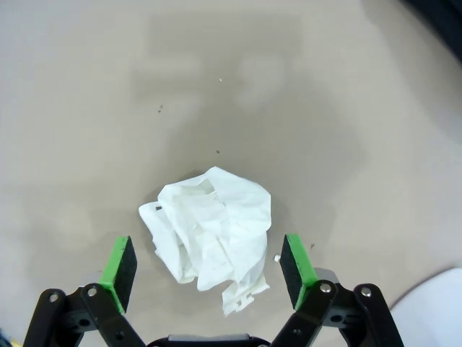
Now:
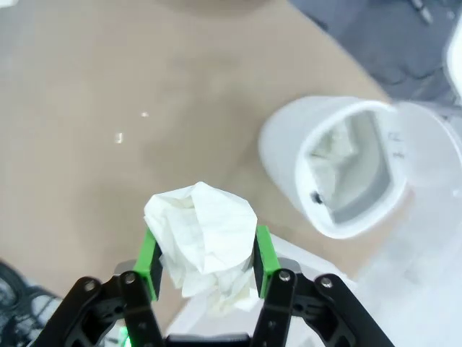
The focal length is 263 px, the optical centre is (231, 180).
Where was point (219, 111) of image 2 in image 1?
[382, 276]
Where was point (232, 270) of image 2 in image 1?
moved
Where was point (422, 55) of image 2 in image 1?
out of view
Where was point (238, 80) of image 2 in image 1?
[424, 241]
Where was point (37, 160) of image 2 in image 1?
[40, 245]
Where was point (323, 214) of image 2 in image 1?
out of view
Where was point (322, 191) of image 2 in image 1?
out of view
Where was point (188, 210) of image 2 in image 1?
moved
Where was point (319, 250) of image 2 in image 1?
out of view
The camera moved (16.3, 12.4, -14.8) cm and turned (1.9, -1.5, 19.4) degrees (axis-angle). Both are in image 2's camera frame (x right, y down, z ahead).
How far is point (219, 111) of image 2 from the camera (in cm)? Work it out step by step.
In image 1: (382, 276)
Lens distortion: too large to triangulate
Depth by eye ≈ 32.4 cm
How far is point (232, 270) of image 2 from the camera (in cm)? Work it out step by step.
In image 1: it moved, so can't triangulate
Depth by eye ≈ 12.4 cm
